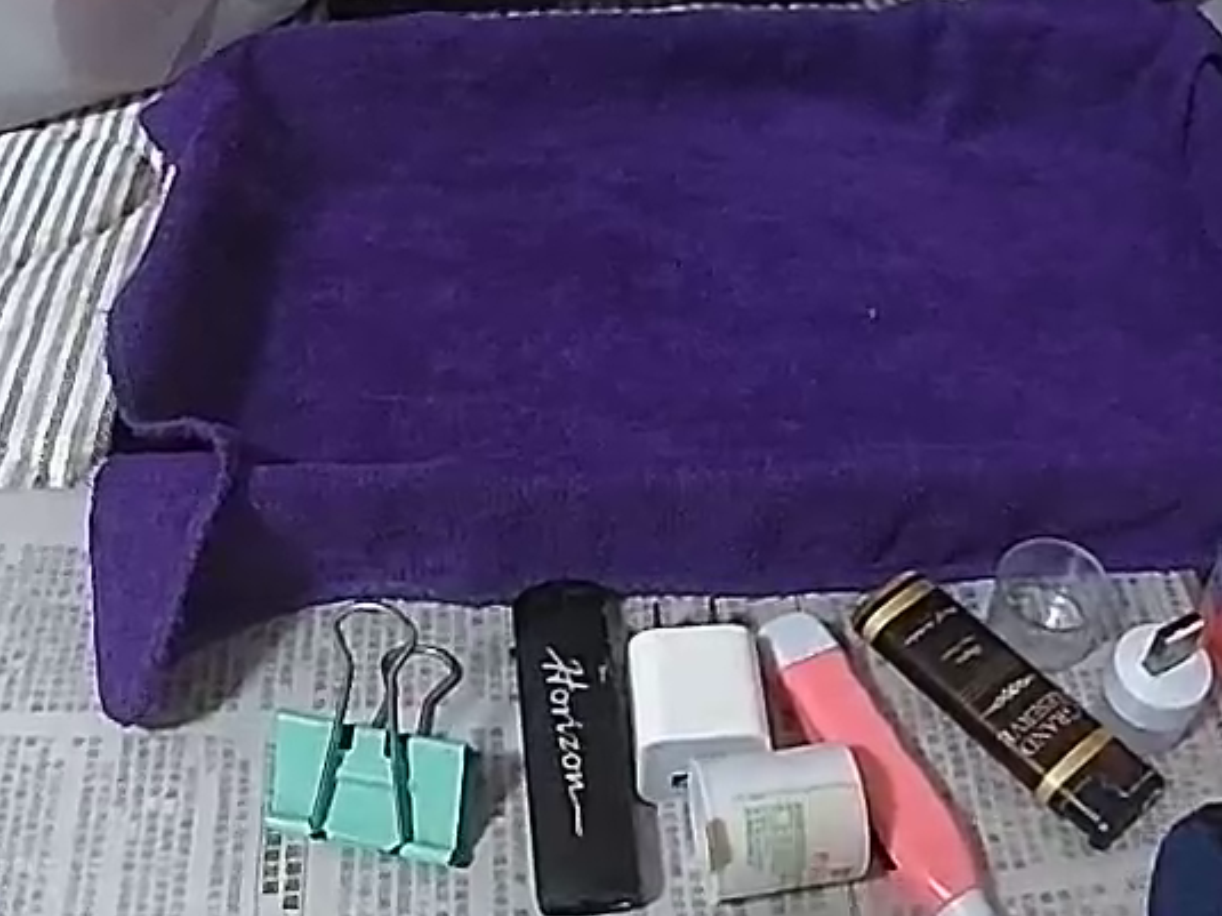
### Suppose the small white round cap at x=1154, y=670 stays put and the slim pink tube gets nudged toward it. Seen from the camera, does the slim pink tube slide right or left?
Right

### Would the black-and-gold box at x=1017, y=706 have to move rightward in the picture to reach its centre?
No

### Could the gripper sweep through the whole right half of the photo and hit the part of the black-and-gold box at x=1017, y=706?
Yes

